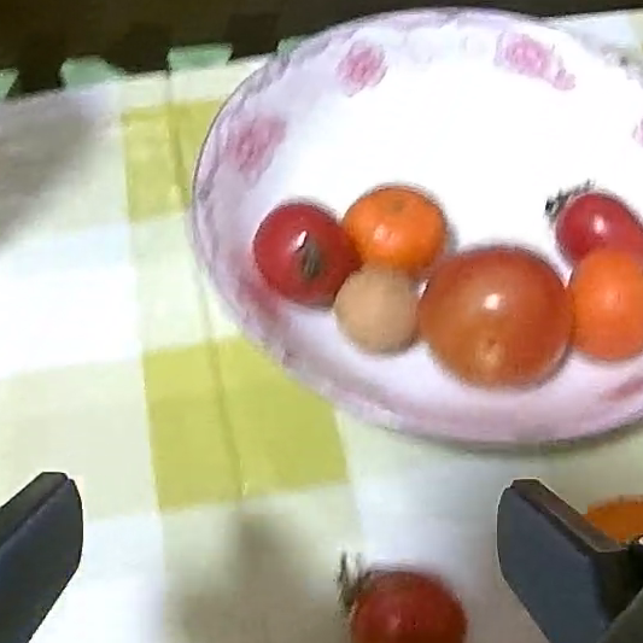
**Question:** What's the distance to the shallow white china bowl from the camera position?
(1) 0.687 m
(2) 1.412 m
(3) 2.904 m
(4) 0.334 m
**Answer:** 4

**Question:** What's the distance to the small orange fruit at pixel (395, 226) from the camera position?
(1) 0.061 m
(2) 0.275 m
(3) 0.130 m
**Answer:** 2

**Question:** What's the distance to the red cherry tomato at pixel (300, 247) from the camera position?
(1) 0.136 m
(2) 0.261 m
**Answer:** 2

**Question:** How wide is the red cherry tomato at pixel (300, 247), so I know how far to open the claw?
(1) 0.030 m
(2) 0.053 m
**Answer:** 1

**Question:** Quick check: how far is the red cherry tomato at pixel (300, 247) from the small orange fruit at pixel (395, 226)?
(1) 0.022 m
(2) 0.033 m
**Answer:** 2

